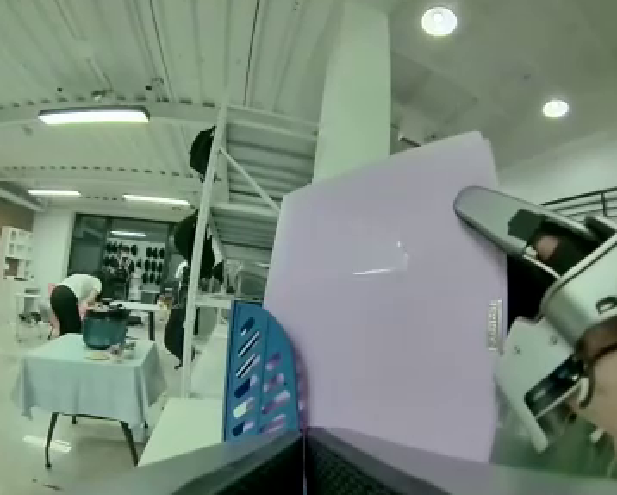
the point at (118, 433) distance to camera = 128.2cm
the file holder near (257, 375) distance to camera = 24.1cm
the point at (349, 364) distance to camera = 20.6cm
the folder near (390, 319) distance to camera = 20.1cm
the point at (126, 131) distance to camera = 290.9cm
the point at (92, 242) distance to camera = 421.8cm
